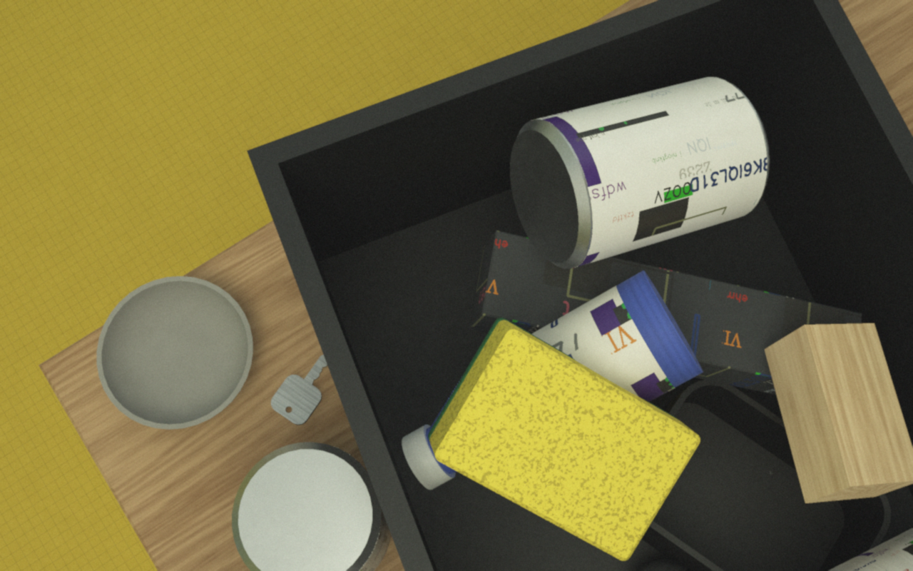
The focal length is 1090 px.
Operator: Measure the straight-line distance from the sponge at pixel (x=561, y=440) to the bin at pixel (x=752, y=496). I need it in centimeters. Round it. Just the number.
Robot: 21
Operator: Say the depth of the bowl at pixel (x=175, y=352). I need it in centimeters. Round it. Just the number.
Robot: 66
Operator: How far from the camera would you say the can at pixel (x=638, y=170) is in centimeters? Round it. Just the number.
Robot: 50
Operator: Would you say the bin at pixel (x=752, y=496) is behind the sponge at pixel (x=561, y=440), depth-wise, from the camera's view? Answer yes or no.
Robot: Yes
Operator: Quick one: pixel (x=633, y=6) or pixel (x=684, y=392), which is farther out from the camera?
Robot: pixel (x=633, y=6)
Operator: Let me know the depth of pixel (x=724, y=353). I need it in centimeters. Round it. Just the number.
Robot: 56
Operator: Of pixel (x=756, y=330) and pixel (x=715, y=420), which one is farther from the camera?
Robot: pixel (x=715, y=420)
